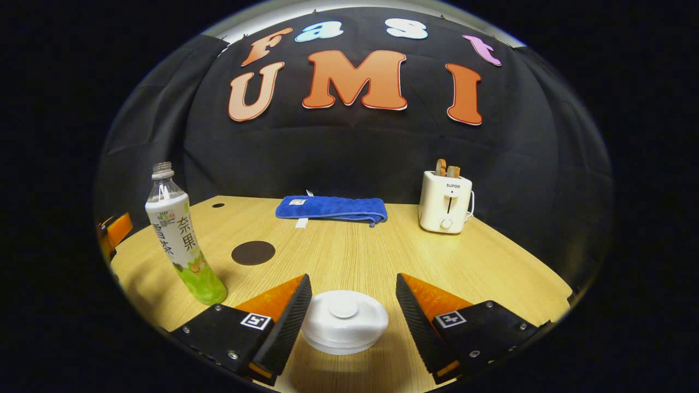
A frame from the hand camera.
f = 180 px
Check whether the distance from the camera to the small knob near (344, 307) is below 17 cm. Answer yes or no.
Yes.
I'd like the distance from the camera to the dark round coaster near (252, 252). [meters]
Close to 0.310 m.
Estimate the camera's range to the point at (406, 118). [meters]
Approximately 0.550 m.
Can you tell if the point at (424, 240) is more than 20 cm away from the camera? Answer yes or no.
Yes.
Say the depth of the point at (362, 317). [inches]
Its depth is about 4.7 in.
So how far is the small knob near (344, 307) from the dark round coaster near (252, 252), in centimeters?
About 26.5 cm.
